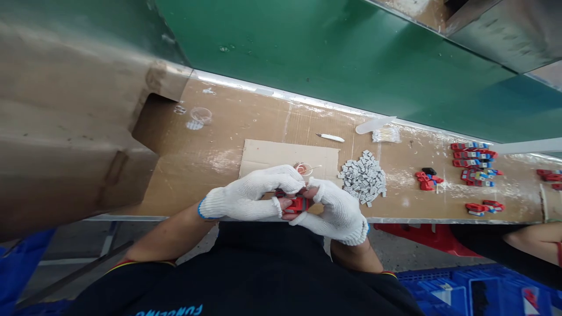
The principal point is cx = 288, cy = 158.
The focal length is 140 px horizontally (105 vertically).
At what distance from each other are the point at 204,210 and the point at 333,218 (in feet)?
0.562

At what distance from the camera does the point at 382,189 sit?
39.2 centimetres

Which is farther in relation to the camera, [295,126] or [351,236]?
[295,126]

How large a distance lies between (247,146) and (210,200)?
169 millimetres

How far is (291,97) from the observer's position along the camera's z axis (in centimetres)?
36.8

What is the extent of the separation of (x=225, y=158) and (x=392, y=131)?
1.568 feet

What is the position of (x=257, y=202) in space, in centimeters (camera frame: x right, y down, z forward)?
(-3.9, 7.3, 17.2)

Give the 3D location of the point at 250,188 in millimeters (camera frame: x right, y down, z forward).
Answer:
(-46, 48, 165)

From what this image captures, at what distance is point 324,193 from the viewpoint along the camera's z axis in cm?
15.6

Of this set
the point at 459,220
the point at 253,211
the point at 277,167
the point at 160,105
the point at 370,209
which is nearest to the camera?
the point at 253,211

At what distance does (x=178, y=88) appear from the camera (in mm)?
284

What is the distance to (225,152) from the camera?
1.005 feet

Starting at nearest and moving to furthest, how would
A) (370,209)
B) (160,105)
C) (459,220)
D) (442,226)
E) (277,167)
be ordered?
1. (277,167)
2. (160,105)
3. (370,209)
4. (459,220)
5. (442,226)

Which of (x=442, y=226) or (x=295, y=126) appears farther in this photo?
(x=442, y=226)

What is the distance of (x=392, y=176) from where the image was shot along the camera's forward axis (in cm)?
41.5

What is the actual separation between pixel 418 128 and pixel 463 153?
20.9 cm

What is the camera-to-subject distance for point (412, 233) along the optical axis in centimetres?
114.6

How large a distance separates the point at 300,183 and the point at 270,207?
0.053 m

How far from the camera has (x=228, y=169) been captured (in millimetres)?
304

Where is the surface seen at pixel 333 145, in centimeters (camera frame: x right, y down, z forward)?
(12.1, -5.0, 37.4)

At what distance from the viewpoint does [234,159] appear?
1.016 ft

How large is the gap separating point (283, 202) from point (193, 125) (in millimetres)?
288
